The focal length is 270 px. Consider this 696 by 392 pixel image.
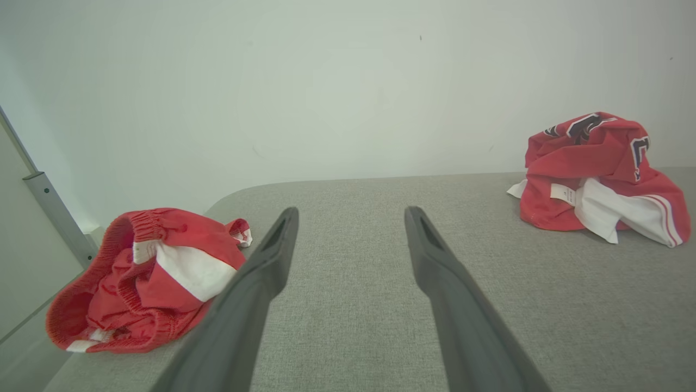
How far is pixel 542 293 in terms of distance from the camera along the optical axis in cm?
24.6

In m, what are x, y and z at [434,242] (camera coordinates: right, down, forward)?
(0.031, 0.012, 0.093)

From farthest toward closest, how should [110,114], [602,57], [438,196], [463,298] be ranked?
[110,114] → [602,57] → [438,196] → [463,298]

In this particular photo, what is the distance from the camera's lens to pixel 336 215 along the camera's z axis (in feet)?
1.289

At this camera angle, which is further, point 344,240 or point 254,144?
point 254,144

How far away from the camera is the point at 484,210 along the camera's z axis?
369 millimetres

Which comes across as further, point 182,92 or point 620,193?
point 182,92

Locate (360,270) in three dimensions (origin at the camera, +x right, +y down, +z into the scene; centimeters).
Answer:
(1.5, 7.0, 29.3)

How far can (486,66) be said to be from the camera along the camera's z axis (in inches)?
22.37

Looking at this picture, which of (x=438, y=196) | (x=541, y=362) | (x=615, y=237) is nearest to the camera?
(x=541, y=362)

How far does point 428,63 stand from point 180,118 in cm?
61.0

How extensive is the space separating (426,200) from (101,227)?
100.0 cm

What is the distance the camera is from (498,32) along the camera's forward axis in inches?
21.16

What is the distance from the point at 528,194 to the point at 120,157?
0.949 meters

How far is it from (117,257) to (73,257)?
77.6cm

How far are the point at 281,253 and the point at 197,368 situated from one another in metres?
0.039

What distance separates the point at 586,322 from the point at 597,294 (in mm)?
39

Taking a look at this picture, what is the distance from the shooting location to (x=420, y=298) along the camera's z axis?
256mm

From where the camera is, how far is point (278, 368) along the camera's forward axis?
0.713 ft

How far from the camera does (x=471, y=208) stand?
14.74 inches

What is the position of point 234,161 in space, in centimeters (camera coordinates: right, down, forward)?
(-29.8, -12.2, 69.7)

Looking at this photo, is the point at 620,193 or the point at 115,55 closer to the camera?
the point at 620,193

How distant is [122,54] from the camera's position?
1.937ft
